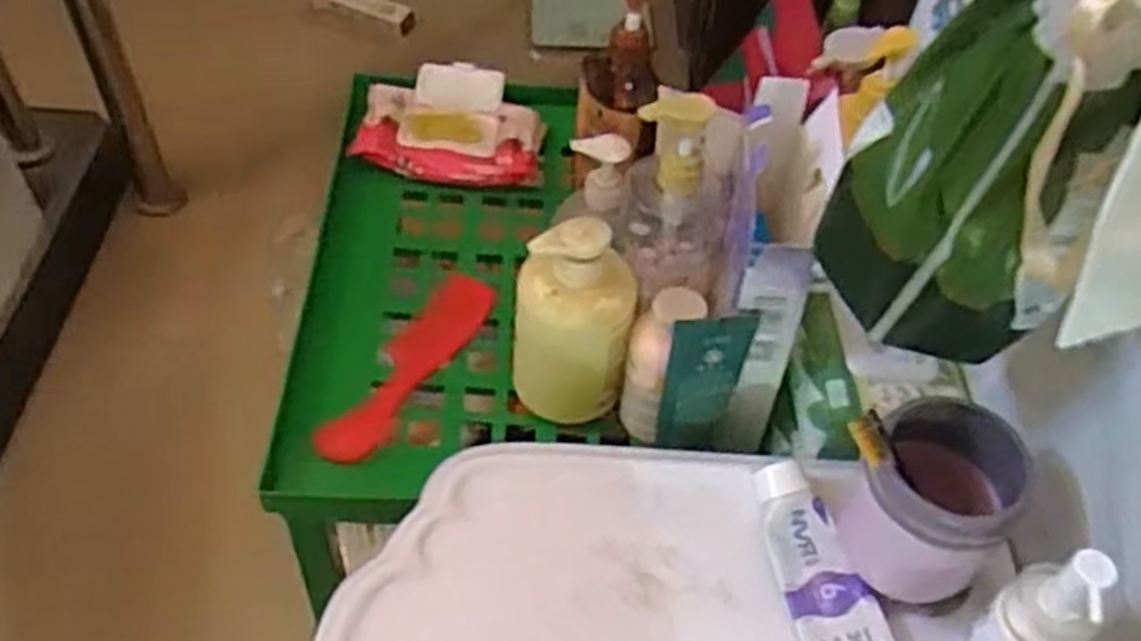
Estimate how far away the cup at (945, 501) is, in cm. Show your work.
Opposite edges: (933, 397), (933, 603)
Actual size: about 12.0 cm
Size in pixels = 603 - 397 = 206 px
Focal length: about 990 px
Distance from the camera = focal length * actual size / size in pixels = 990 * 12.0 / 206 = 57.7 cm
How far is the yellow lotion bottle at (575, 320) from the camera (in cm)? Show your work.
Opposite edges: (581, 215), (569, 425)
Actual size: about 15.8 cm
Size in pixels = sqrt((581 - 569)^2 + (425 - 215)^2) = 210 px
Distance from the camera = focal length * actual size / size in pixels = 990 * 15.8 / 210 = 74.5 cm
